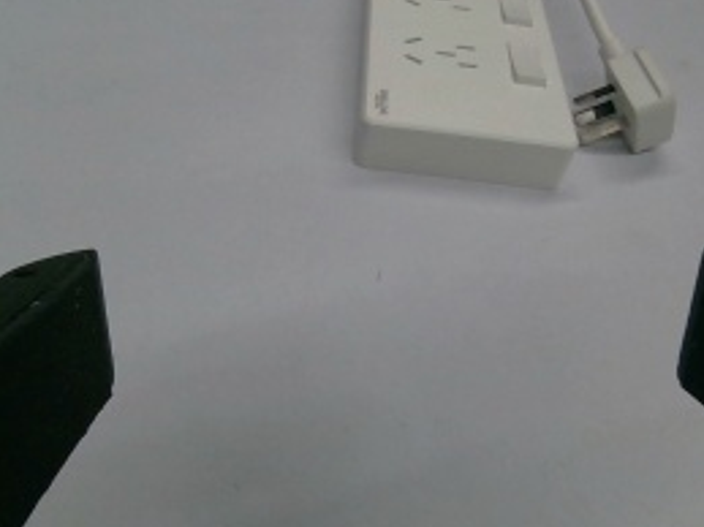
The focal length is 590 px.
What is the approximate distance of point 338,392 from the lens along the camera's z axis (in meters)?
0.19

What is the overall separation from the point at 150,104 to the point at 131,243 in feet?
0.24

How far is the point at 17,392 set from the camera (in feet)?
0.23

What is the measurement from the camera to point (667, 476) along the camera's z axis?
181 millimetres

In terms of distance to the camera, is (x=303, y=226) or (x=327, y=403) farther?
(x=303, y=226)

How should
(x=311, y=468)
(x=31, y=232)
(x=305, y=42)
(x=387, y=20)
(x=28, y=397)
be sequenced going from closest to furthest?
(x=28, y=397) → (x=311, y=468) → (x=31, y=232) → (x=387, y=20) → (x=305, y=42)

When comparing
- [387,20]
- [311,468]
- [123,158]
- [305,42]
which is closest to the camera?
[311,468]

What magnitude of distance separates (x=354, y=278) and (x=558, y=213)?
91 millimetres

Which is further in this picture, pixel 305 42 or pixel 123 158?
pixel 305 42

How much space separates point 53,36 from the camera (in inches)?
10.54

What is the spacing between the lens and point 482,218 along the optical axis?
23.3 centimetres

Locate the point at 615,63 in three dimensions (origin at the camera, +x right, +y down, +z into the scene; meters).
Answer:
(0.112, -0.085, 0.249)

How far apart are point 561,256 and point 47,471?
19.5 centimetres

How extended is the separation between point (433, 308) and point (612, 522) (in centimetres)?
8.5

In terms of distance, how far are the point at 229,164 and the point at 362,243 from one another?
6.4cm

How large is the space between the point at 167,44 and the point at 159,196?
94 mm

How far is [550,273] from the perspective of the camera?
0.22 m

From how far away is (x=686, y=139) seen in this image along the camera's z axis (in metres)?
0.28

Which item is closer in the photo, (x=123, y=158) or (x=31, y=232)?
(x=31, y=232)

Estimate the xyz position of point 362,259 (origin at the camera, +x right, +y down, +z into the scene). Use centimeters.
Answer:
(0.4, -0.1, 21.6)

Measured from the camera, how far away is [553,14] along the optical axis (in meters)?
0.33

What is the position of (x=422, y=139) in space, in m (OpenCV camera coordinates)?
(0.028, -0.048, 0.229)

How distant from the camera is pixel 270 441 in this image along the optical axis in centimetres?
17.5
